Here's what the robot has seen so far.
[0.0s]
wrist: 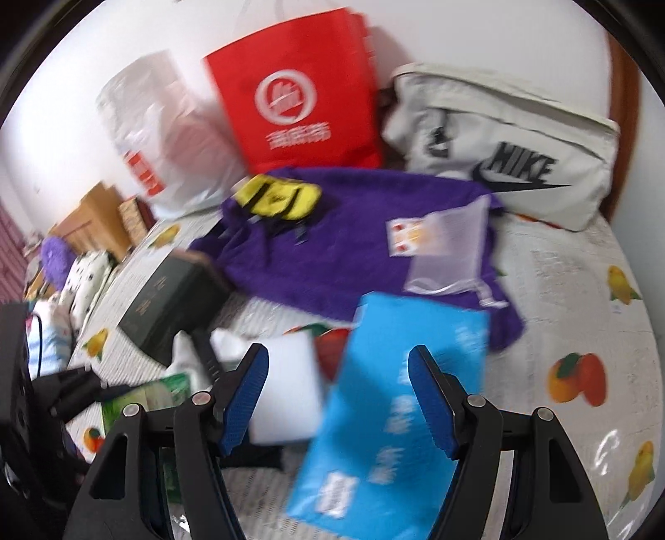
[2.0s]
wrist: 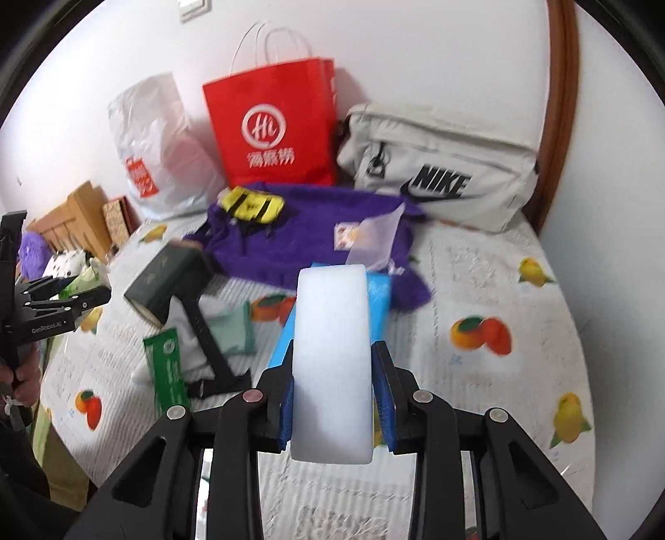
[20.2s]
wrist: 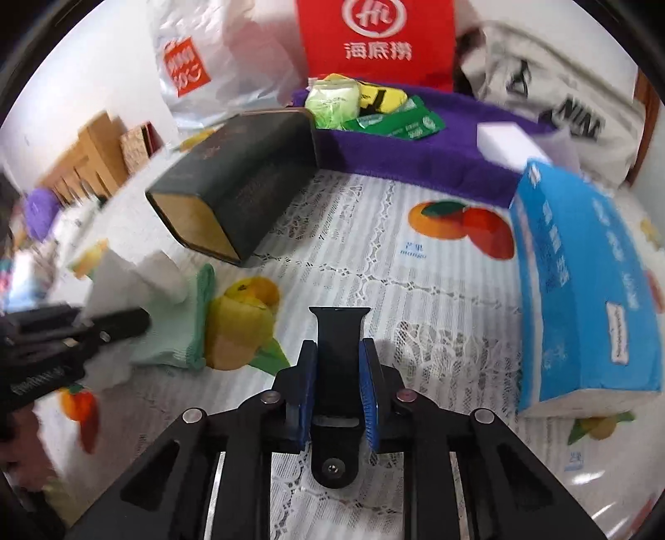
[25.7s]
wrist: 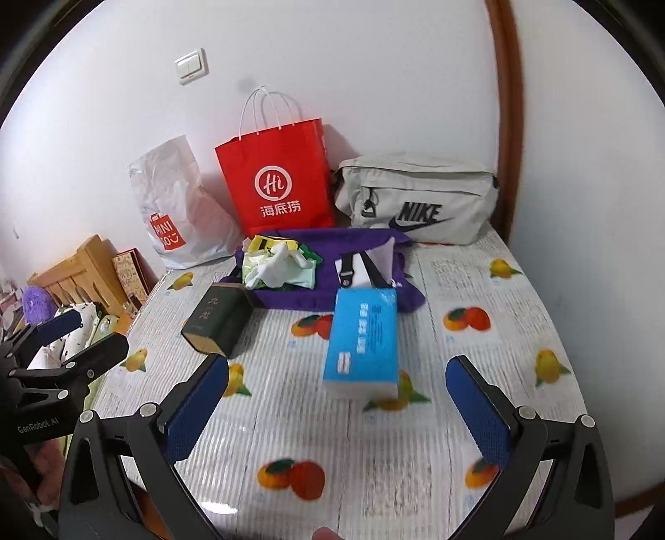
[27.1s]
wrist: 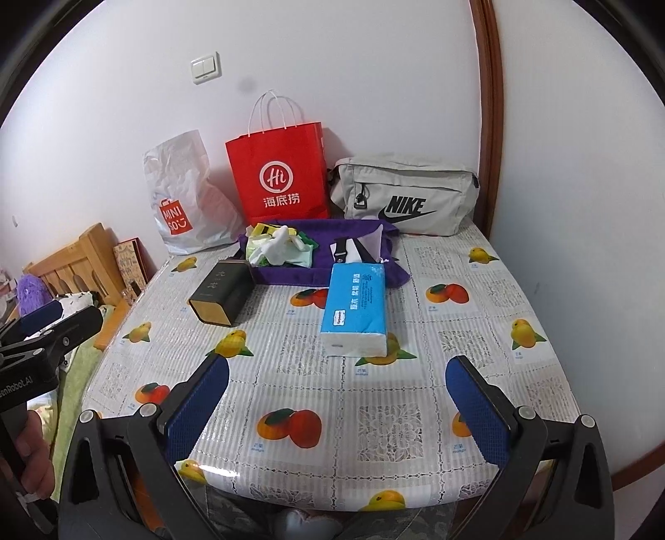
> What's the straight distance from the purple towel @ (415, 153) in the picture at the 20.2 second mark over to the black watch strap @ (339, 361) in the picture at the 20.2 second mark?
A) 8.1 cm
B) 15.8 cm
B
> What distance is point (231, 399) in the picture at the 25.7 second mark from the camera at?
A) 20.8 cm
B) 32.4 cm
B
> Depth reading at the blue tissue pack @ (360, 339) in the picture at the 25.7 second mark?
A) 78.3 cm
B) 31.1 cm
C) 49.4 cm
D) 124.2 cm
B
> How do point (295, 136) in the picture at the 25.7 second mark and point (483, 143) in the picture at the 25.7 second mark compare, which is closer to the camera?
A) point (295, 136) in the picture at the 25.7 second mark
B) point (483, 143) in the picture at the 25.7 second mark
A
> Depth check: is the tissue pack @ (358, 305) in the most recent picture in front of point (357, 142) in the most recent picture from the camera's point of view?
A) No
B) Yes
B
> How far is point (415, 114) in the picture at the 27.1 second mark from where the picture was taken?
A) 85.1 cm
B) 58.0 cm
B
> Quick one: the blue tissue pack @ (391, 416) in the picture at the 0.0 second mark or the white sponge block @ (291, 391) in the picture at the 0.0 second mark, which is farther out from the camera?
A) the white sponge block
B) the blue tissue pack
A
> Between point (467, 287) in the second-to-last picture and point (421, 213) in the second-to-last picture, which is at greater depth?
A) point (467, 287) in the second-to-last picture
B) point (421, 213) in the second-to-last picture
B
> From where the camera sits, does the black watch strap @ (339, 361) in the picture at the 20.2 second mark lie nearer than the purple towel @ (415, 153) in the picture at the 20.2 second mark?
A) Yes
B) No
A
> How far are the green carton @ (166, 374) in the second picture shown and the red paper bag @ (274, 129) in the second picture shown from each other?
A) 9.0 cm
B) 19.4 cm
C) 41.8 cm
C
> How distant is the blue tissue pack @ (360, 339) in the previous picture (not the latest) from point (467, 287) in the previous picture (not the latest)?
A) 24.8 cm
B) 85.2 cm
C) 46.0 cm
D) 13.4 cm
A
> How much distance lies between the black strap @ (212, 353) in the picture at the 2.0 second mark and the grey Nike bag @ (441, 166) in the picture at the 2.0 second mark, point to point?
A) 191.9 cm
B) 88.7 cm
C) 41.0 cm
C
